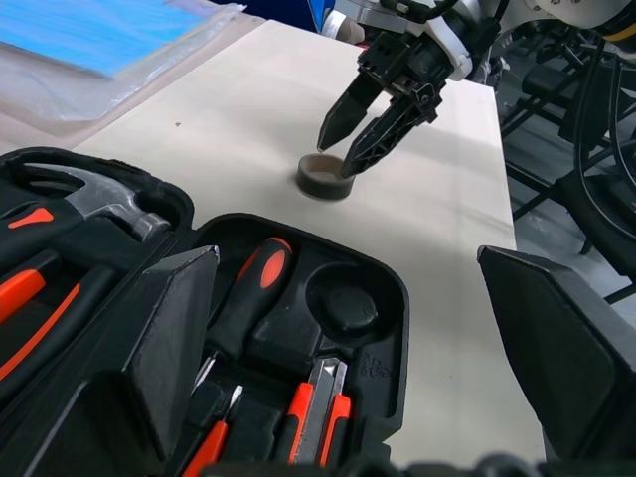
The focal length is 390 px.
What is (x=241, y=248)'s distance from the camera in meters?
0.251

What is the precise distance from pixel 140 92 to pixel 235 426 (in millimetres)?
348

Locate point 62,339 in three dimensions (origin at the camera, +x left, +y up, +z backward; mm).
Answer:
(115, -45, -174)

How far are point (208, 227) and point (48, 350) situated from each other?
105 millimetres

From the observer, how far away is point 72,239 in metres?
0.215

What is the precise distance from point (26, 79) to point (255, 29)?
342mm

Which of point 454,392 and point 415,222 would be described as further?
point 415,222

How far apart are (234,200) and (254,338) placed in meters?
0.137

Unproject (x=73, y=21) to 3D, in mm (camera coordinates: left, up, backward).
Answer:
(285, 256, -450)

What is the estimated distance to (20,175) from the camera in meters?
0.246

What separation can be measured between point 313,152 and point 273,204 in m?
0.090

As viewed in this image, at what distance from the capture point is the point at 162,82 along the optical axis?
0.417m

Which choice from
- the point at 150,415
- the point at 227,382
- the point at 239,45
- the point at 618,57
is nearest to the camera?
the point at 150,415

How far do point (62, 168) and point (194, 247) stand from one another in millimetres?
108

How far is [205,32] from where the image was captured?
1.702 feet

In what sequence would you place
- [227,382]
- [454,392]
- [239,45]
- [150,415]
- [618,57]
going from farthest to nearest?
[239,45] > [618,57] > [454,392] > [227,382] > [150,415]

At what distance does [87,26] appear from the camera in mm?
451

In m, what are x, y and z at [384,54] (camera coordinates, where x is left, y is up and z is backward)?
(-0.046, 0.129, -0.269)

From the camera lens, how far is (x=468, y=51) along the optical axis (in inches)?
10.40

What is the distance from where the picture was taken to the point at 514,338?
85 mm

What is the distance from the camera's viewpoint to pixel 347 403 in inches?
7.36

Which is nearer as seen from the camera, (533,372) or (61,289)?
(533,372)

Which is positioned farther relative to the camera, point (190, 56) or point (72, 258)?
point (190, 56)
